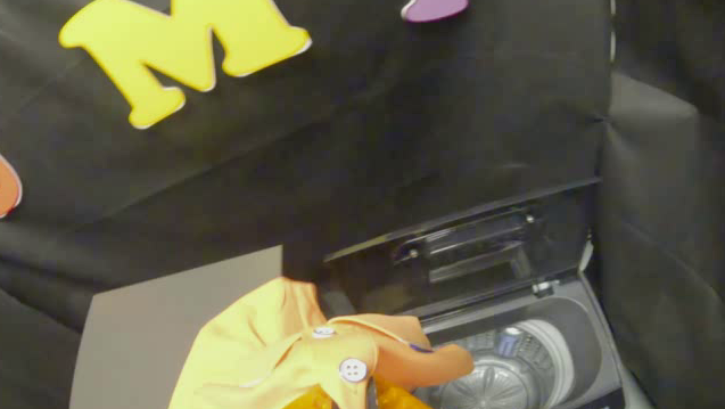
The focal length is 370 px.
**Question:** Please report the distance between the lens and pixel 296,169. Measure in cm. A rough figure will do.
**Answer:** 77 cm

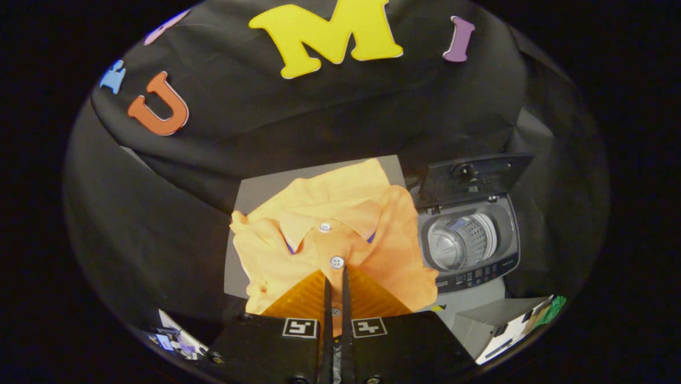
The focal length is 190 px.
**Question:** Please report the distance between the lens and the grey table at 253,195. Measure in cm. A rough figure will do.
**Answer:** 35 cm

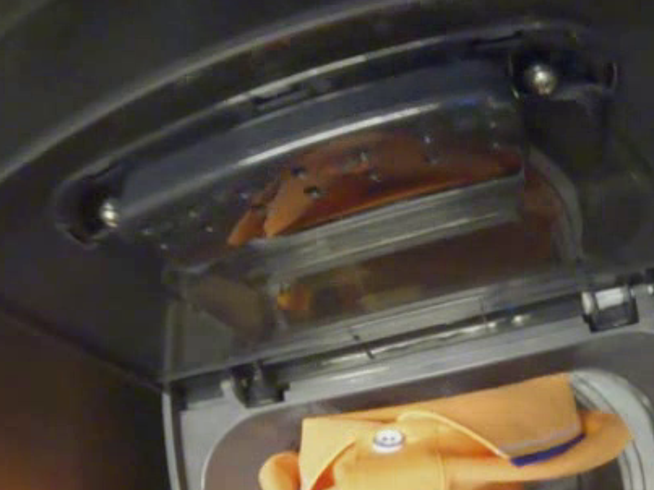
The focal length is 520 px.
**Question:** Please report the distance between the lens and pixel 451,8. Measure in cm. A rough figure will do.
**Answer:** 13 cm

